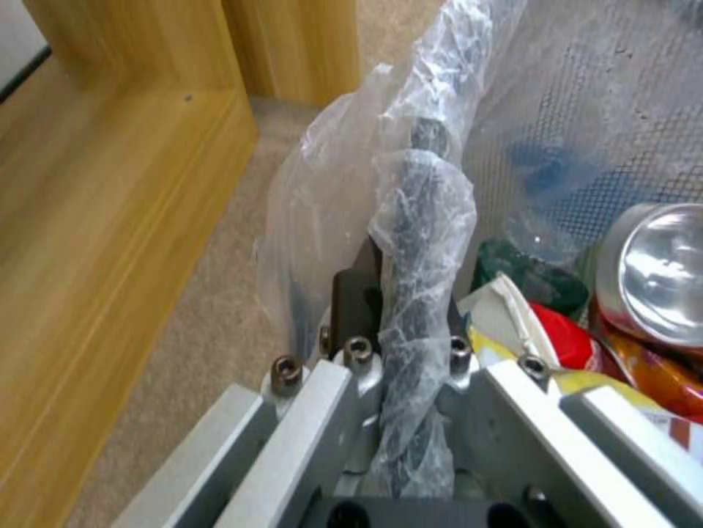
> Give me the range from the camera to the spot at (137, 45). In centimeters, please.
53.5 cm
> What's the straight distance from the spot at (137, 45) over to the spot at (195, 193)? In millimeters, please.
216 mm
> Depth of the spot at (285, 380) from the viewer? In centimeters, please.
9.1 cm
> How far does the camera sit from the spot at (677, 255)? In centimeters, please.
16.1 cm
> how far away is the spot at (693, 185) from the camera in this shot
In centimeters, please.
17.2 cm
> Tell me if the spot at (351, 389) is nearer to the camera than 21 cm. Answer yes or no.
yes
